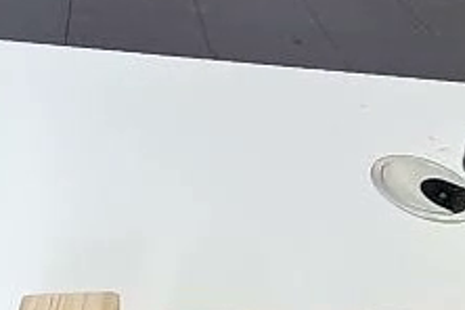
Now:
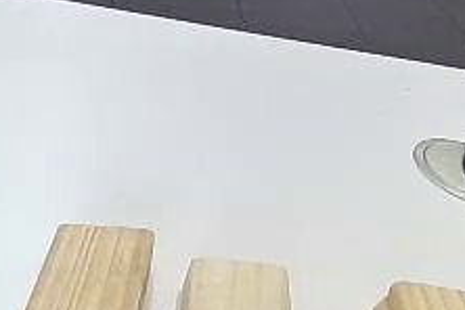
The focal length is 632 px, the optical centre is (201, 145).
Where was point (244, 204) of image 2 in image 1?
[208, 246]
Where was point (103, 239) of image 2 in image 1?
[68, 308]
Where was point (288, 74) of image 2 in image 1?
[244, 101]
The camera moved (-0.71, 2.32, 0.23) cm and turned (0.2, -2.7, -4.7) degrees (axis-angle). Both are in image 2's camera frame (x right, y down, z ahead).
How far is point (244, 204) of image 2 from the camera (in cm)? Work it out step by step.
Match in image 1: (208, 246)
Lens distortion: small
With the camera's turn undone = (208, 246) rotated by (-0.2, 2.7, 4.7) degrees = (229, 250)
Parallax in y = 250 − 204 = 46 px
Pixels from centre = 250 − 145 = 105 px
Depth = (focal length × move down − pixels from centre × move ahead) ÷ parallax = (632 × 2.32 − 105 × 0.23) ÷ 46 = (1466.24 − 24.15) ÷ 46 = 1442.09 ÷ 46 = 31.3 cm
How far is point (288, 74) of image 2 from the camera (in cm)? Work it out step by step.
Match in image 1: (244, 101)
Lens distortion: small
With the camera's turn undone = (244, 101) rotated by (-0.2, 2.7, 4.7) degrees = (277, 108)
Parallax in y = 108 − 74 = 34 px
Pixels from centre = 108 − 145 = -37 px
Depth = (focal length × move down − pixels from centre × move ahead) ÷ parallax = (632 × 2.32 − (-37) × 0.23) ÷ 34 = (1466.24 − (-8.51)) ÷ 34 = 1474.75 ÷ 34 = 43.4 cm
